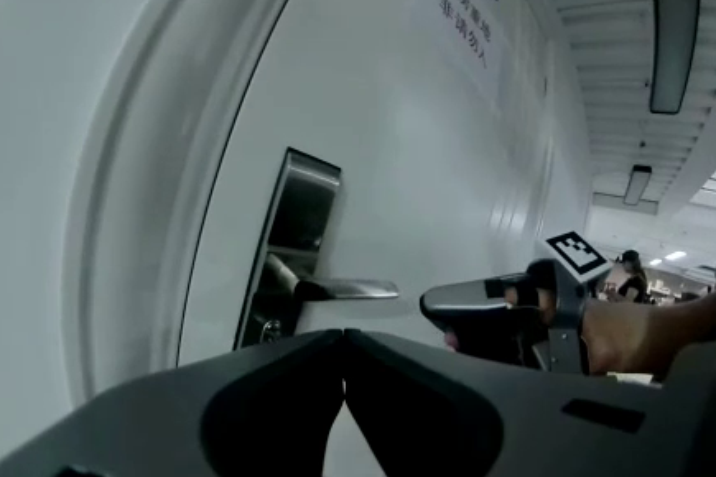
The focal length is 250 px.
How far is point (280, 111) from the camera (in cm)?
24.2
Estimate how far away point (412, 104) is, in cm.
34.2
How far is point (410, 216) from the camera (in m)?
0.373
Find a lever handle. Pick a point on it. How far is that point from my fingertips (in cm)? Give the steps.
Where the fingertips would meet: pixel (354, 325), depth ≈ 11.0 cm
Lever handle: pixel (305, 288), depth ≈ 22.6 cm
Ahead = object depth - fingertip depth = 22.6 - 11.0 = 11.6 cm
Right of the fingertips ≈ -3.8 cm
Down from the fingertips ≈ 2.0 cm
Distance = √(ahead² + right² + down²) = √(11.6² + (-3.8)² + 2.0²) = 12.4 cm
